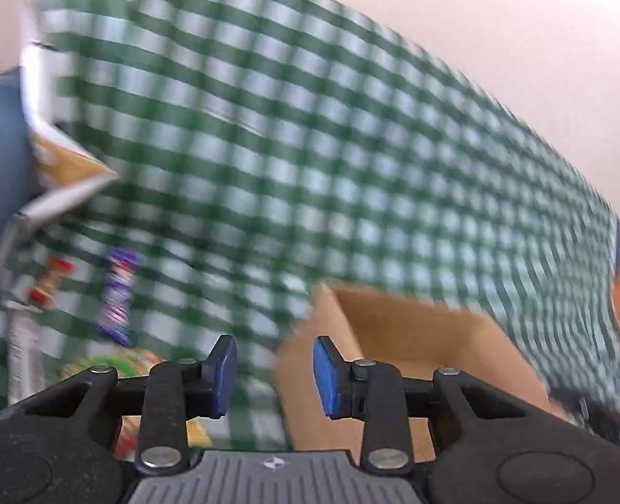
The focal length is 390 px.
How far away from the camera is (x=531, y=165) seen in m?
0.804

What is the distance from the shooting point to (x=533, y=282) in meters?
0.783

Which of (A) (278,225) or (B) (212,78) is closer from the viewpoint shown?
(B) (212,78)

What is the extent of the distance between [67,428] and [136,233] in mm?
500

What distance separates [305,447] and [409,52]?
2.051ft

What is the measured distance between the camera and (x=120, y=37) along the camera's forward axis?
1.239 ft

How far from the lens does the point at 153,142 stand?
1.445 ft

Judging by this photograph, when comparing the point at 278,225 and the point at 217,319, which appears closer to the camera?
the point at 217,319

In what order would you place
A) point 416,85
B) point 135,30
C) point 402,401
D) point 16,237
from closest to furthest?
point 402,401
point 16,237
point 135,30
point 416,85

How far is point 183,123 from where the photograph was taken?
44.6 cm

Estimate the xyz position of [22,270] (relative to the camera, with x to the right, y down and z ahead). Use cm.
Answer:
(-31.4, 2.1, 33.8)

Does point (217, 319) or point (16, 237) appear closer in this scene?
point (16, 237)

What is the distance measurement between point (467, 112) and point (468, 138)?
0.170 feet

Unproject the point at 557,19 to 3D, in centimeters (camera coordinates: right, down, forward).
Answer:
(72.1, -64.9, 77.8)

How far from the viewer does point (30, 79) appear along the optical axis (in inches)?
12.11

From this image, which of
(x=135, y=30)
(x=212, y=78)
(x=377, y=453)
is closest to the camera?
(x=377, y=453)

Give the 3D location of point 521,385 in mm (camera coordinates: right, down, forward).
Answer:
(279, 170, 427)

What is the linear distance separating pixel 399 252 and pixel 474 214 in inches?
8.18

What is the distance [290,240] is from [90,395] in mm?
505

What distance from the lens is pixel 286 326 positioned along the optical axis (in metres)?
0.502

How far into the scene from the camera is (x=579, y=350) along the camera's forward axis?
2.970 feet

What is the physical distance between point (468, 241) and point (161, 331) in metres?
0.615

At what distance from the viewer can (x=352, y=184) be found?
62.5 centimetres
